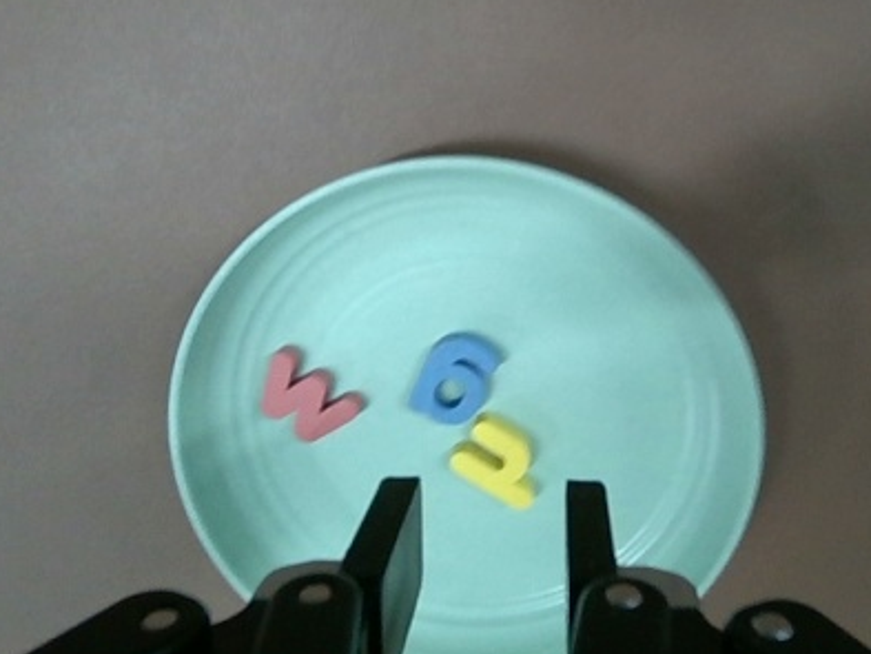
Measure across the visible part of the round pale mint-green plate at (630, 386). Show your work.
Actual span ~ 19.9 cm
Edge pixels: (220, 567), (704, 271)
Apparent span = sqrt((704 - 220)**2 + (567 - 271)**2) = 567 px
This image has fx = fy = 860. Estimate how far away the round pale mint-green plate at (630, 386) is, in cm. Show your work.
Distance = focal length * actual span / apparent span = 860 * 19.9 / 567 = 30.2 cm
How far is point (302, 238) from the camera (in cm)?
28.6
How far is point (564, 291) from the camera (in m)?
0.297
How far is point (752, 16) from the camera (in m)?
0.278
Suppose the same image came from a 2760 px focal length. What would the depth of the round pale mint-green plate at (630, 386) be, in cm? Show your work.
Distance = focal length * actual span / apparent span = 2760 * 19.9 / 567 = 96.9 cm
